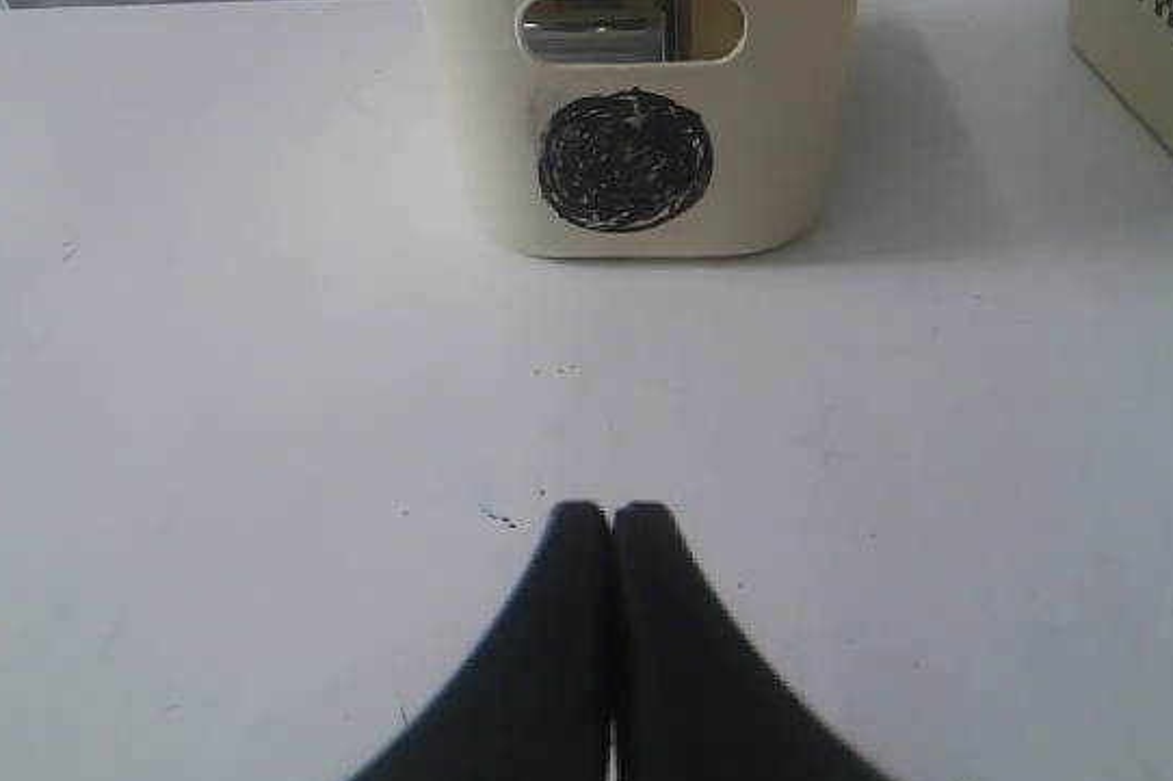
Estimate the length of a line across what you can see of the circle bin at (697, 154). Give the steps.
Real size ≈ 15.7 cm
Opposite edges: (429, 41), (851, 41)
Apparent size = 851 - 429 = 422 px
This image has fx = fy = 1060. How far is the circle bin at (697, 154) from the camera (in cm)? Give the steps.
Depth = focal length · real size / apparent size = 1060 · 15.7 / 422 = 39.4 cm
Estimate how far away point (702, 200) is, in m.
0.419
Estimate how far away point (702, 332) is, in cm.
40.3
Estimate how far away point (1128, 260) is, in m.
0.430
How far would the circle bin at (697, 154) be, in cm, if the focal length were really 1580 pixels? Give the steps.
Depth = focal length · real size / apparent size = 1580 · 15.7 / 422 = 58.8 cm
